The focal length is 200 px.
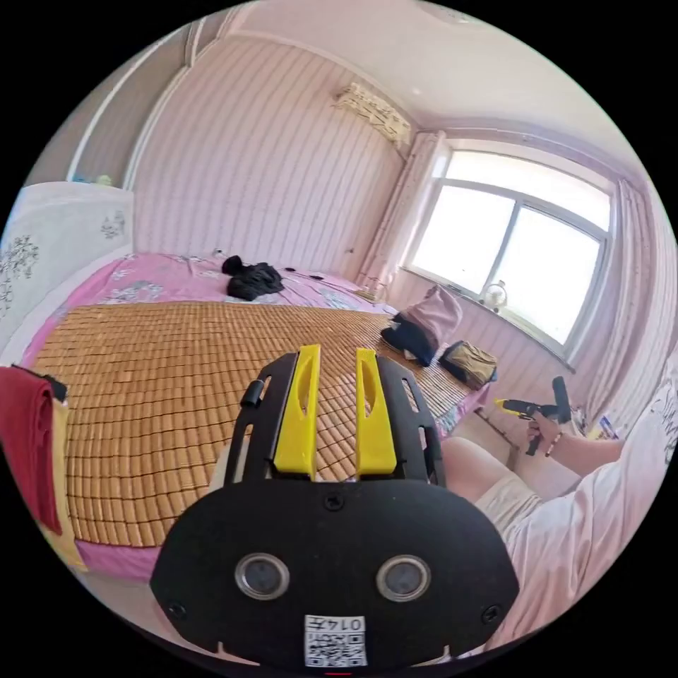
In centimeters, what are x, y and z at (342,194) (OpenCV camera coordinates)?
(-1.0, -182.2, 199.9)

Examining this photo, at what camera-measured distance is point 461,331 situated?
2048mm

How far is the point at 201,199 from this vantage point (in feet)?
4.05

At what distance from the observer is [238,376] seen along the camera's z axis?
20.77 inches

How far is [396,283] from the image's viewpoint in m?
2.71

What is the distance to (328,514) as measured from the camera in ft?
0.14

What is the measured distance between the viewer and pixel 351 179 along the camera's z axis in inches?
75.48

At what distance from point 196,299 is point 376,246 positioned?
97.42 inches

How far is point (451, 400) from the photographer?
0.81 metres

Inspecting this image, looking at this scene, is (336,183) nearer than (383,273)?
Yes

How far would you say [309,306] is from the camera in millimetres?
1239

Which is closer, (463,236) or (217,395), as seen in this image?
(217,395)

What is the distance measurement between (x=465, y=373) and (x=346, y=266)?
88.87 inches

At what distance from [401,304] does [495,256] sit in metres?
1.39

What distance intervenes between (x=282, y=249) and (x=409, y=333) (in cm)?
180.3

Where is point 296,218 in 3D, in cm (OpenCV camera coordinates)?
(-51.5, -141.6, 192.5)

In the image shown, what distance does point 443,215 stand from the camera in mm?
2159

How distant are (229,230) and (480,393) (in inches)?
98.66

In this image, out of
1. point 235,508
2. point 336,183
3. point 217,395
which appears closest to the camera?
point 235,508

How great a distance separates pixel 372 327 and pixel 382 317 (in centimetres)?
33.1

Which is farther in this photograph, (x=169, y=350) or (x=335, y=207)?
(x=335, y=207)

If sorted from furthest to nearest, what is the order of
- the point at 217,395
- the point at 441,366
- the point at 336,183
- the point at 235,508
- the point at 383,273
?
1. the point at 383,273
2. the point at 336,183
3. the point at 441,366
4. the point at 217,395
5. the point at 235,508

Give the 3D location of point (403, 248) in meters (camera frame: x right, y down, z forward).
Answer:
(0.850, -1.360, 2.520)
